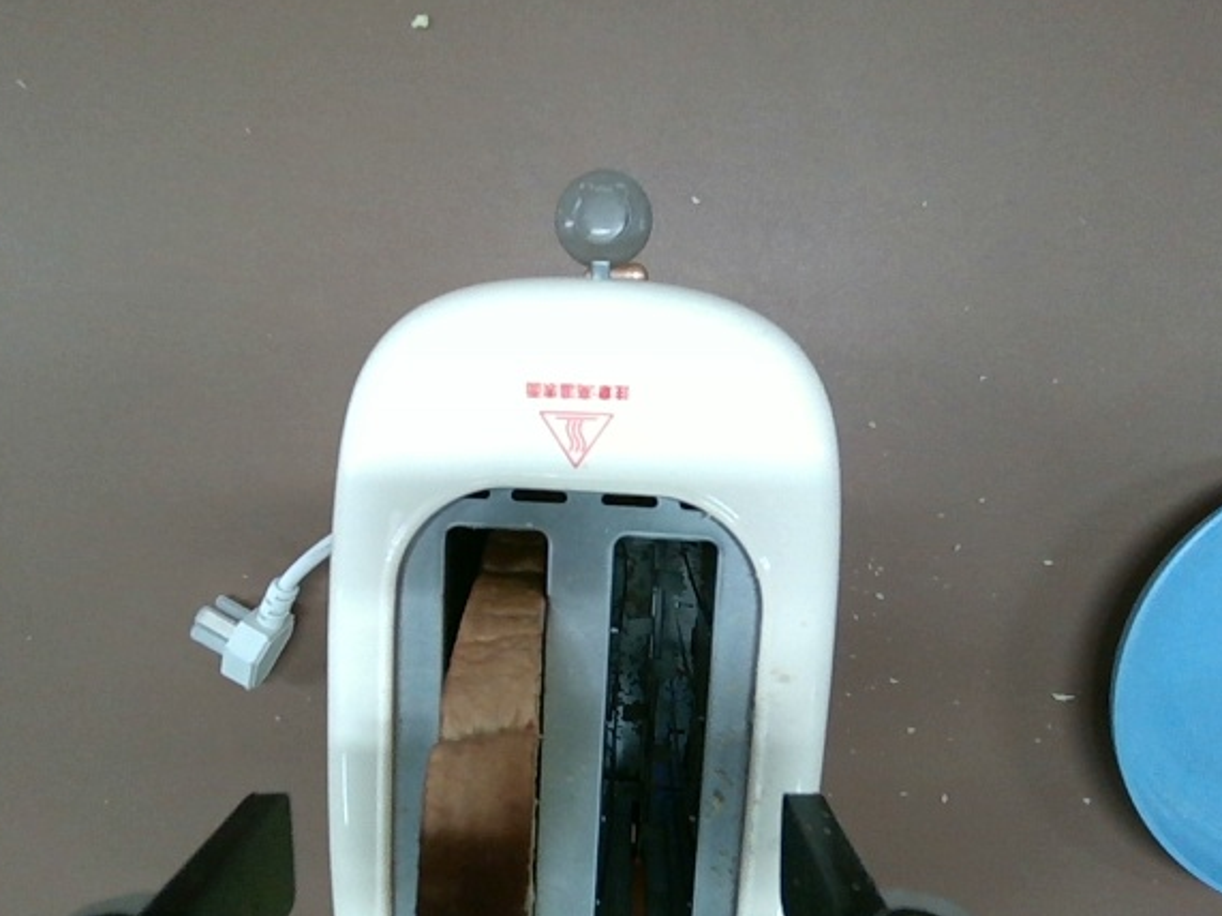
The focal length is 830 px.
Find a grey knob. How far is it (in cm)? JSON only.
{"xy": [604, 215], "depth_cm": 20.3}
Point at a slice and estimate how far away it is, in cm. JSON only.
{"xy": [486, 810], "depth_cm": 14.0}
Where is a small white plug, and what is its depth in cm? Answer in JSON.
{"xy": [245, 634], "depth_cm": 34.8}
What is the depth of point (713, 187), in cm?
33.9
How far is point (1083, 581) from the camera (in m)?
0.354
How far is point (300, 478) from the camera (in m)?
0.363
